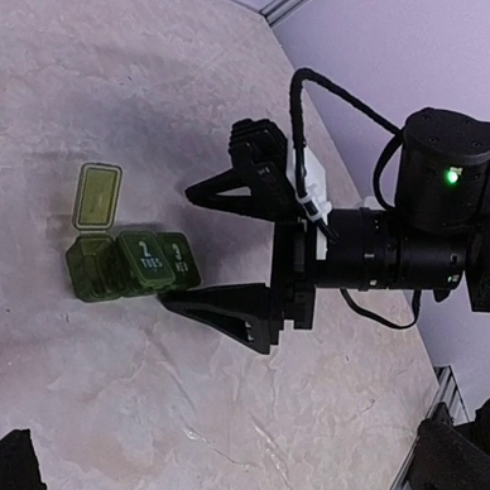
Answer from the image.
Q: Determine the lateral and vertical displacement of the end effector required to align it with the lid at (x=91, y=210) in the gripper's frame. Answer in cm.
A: 8.4 cm left / 2.1 cm down
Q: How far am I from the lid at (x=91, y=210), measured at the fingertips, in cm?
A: 21.5 cm
